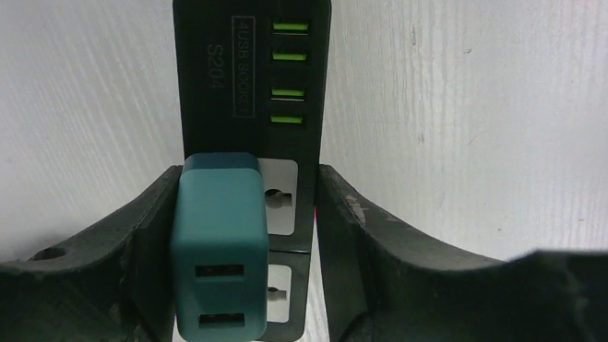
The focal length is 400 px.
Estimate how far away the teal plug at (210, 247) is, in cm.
10.7
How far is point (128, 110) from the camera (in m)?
0.169
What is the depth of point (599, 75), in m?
0.149
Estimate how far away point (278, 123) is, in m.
0.133
